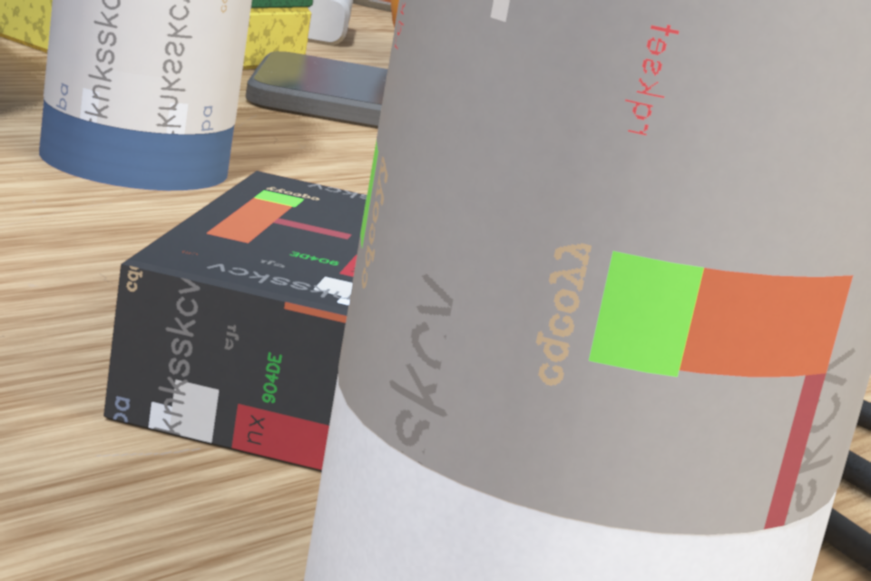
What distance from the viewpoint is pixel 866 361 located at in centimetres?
16.0

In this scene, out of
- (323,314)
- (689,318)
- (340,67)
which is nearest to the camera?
(689,318)

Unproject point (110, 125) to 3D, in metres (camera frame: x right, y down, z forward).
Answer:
(-0.080, -0.041, 0.371)

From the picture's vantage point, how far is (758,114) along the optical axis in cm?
13.8

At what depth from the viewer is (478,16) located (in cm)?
14.4

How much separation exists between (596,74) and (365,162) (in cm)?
30.9

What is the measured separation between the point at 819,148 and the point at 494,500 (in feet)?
0.156

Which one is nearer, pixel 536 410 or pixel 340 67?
pixel 536 410

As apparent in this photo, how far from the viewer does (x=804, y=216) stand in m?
0.143

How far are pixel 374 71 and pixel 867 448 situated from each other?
29.0cm

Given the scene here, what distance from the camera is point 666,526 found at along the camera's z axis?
0.151 meters

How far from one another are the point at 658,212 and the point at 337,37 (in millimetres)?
494

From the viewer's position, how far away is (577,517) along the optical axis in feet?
0.494

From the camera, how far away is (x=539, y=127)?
14.2 centimetres

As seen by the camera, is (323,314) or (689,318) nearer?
(689,318)

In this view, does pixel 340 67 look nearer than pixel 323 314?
No

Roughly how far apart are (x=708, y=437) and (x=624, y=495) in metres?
0.010

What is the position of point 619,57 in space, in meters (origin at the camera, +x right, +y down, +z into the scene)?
(0.017, -0.021, 0.137)

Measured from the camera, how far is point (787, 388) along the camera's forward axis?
0.150 meters

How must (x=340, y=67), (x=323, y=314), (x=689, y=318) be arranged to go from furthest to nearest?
(x=340, y=67) → (x=323, y=314) → (x=689, y=318)

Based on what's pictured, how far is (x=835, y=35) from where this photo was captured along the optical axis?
13.7 centimetres

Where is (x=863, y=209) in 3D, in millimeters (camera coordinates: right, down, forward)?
(42, -8, 146)
